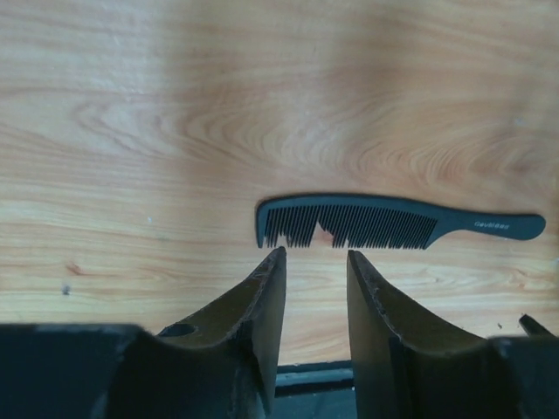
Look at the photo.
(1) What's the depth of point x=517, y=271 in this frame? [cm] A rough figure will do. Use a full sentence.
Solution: In this image, the depth of point x=517, y=271 is roughly 27 cm.
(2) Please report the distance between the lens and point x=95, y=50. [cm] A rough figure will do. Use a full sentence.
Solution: Point x=95, y=50 has a depth from the camera of 15 cm.
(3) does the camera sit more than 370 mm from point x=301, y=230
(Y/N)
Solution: N
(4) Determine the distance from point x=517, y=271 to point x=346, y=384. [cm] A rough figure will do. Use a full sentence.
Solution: The estimated distance from point x=346, y=384 to point x=517, y=271 is 17 cm.
